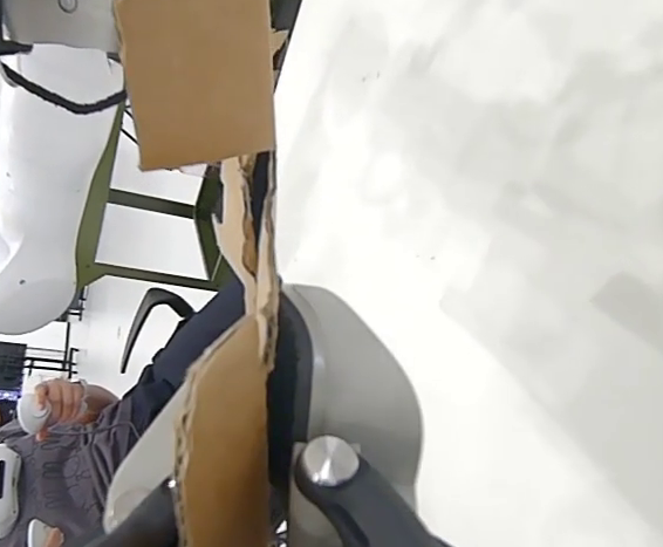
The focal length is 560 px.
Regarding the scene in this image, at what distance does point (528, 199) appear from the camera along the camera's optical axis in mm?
295

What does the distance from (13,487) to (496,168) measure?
3.028 ft

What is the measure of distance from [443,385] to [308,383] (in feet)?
0.822

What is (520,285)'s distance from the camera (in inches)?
11.54

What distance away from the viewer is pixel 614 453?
23.2 centimetres

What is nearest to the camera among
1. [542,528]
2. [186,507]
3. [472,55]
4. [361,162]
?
[186,507]

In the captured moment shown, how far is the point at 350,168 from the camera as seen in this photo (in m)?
0.470

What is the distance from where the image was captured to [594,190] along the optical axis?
261mm

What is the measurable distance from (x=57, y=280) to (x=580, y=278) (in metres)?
0.457

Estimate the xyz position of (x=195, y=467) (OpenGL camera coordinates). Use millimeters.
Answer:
(-20, -27, -75)

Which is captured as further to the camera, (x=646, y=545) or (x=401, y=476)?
(x=646, y=545)

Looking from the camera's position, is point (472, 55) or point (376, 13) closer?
point (472, 55)

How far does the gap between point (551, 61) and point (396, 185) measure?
0.453 ft

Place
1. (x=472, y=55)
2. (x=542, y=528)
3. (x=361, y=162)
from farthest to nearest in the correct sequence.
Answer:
(x=361, y=162), (x=472, y=55), (x=542, y=528)

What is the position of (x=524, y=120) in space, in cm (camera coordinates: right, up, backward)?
(10.0, 8.2, -30.6)

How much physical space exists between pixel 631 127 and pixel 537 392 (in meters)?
0.126

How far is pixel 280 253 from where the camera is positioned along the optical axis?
577 mm

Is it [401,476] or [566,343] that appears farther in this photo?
[566,343]

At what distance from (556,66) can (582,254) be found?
0.098 meters

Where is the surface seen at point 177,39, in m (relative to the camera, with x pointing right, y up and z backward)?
(-0.028, 0.043, -0.101)

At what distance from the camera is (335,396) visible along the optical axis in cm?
10.0

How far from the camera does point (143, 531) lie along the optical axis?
73 mm

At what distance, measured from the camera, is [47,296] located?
1.698ft
